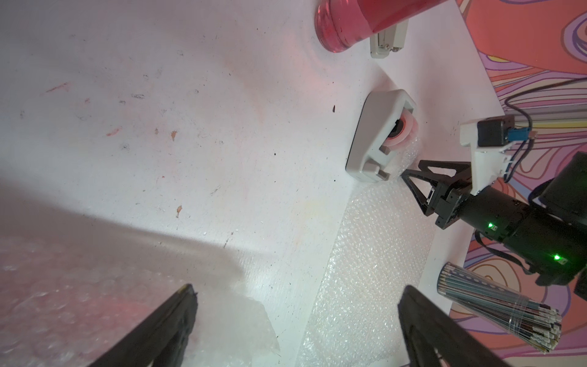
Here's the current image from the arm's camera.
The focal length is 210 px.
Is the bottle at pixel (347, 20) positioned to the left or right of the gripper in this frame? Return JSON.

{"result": "right"}

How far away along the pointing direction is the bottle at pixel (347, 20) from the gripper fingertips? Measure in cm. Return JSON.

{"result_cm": 18.9}

